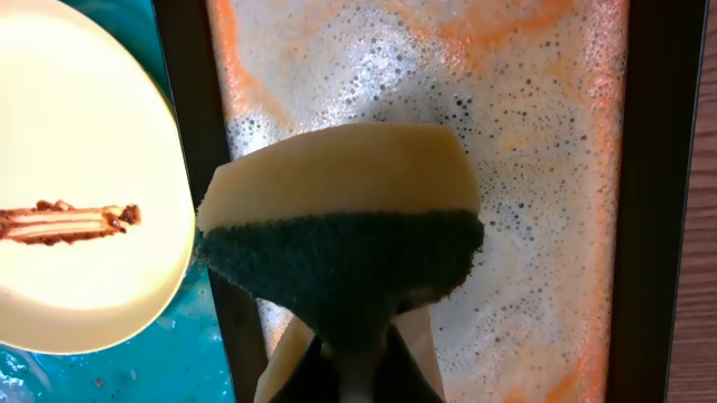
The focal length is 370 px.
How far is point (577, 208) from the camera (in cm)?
16.4
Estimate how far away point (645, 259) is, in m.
0.15
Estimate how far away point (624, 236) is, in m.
0.16
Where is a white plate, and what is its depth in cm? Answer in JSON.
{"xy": [91, 150], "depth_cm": 19.1}
